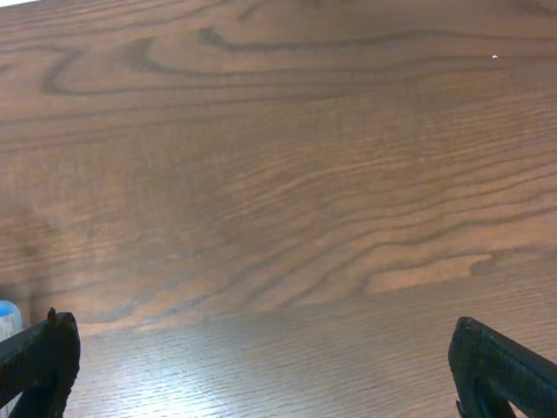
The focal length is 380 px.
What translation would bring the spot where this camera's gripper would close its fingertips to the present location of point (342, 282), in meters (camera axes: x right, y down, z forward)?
(0.064, 0.035, 0.261)

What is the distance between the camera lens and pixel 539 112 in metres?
0.368

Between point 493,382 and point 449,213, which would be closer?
point 493,382

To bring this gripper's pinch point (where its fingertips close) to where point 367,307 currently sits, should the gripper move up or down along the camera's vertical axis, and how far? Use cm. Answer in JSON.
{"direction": "down", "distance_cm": 5.7}

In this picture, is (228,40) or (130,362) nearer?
(130,362)

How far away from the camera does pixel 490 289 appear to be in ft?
1.164

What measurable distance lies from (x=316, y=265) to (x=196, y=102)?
19.7cm

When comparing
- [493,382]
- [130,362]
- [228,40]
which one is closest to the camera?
[493,382]

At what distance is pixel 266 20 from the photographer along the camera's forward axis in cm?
37.7

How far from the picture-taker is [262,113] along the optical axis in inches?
14.53

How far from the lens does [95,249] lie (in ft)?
1.180

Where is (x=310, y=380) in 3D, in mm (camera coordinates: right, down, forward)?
(29, 158, 349)

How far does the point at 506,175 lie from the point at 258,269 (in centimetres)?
25.2

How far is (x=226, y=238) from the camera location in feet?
1.180

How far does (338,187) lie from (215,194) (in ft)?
0.388

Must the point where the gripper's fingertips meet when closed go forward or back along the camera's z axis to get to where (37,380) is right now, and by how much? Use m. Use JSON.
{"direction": "back", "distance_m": 0.018}

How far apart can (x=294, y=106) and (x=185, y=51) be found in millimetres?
124

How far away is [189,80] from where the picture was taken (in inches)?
14.66

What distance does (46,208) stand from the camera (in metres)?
0.363

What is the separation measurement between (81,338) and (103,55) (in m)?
0.283

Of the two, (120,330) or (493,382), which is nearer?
(493,382)

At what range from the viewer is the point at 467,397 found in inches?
3.43

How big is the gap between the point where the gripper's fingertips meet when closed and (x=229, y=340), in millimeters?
275

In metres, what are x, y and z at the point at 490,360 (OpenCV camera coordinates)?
(0.043, 0.031, 0.078)

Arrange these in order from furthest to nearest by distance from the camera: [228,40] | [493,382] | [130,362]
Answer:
1. [228,40]
2. [130,362]
3. [493,382]

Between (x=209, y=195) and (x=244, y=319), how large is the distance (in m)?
0.123

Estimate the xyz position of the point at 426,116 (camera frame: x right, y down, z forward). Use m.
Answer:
(0.143, -0.089, 0.368)
